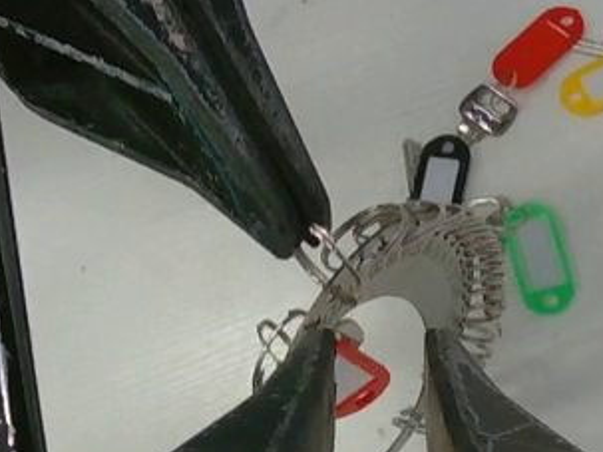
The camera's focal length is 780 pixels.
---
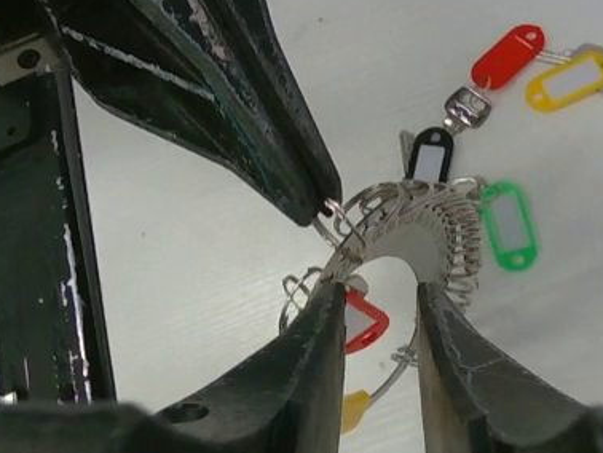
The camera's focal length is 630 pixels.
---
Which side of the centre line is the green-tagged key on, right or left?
Right
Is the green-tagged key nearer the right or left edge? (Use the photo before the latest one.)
Right
